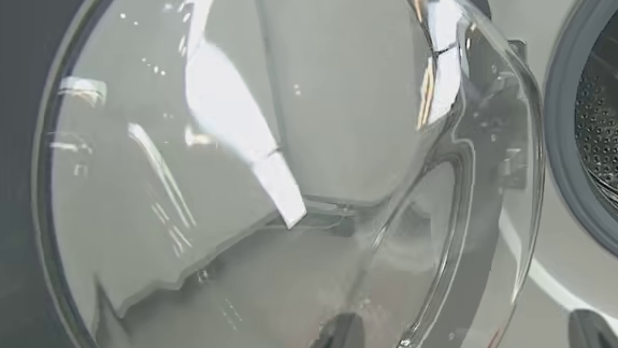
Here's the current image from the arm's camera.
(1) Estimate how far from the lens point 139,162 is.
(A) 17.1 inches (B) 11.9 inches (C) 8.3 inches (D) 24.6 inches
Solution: C
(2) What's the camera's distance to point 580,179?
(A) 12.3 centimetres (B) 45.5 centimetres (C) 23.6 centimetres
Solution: B
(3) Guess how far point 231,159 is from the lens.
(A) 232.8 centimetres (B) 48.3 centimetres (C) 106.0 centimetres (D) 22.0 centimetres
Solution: D
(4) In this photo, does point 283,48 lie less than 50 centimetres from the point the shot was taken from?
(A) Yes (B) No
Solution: A
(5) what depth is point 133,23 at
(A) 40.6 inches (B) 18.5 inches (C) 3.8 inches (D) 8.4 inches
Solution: D
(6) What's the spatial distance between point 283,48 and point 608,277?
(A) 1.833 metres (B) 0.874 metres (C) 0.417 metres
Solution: C
